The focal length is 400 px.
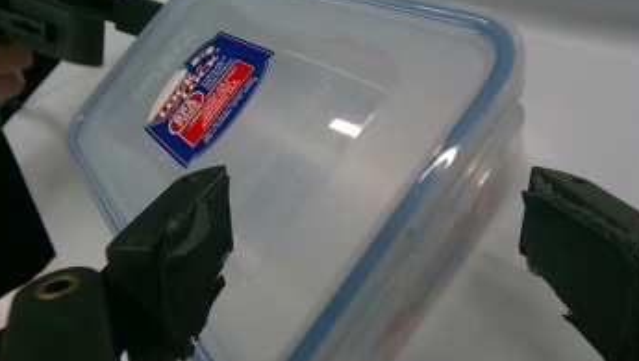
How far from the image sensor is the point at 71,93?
410 mm

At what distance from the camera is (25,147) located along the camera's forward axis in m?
0.41

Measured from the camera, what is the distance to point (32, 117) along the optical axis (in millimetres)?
434

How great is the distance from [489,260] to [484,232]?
0.034 feet

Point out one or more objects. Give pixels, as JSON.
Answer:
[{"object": "container", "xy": [321, 187]}]

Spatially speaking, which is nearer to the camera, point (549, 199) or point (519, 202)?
point (549, 199)

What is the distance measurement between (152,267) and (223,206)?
28 millimetres

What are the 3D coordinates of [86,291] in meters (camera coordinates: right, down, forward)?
(-0.036, 0.017, 0.065)

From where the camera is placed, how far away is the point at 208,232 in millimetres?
82

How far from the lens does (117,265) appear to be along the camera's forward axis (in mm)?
67

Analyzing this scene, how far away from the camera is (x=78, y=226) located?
0.972ft

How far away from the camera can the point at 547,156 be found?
142 millimetres

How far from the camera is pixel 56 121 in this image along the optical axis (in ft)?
1.31

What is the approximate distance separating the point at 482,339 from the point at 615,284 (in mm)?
73

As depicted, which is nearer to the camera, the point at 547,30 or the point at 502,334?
the point at 502,334

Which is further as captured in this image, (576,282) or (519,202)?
(519,202)

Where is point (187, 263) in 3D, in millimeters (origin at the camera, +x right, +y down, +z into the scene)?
(-24, 15, 74)

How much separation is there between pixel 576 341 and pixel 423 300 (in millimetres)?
49
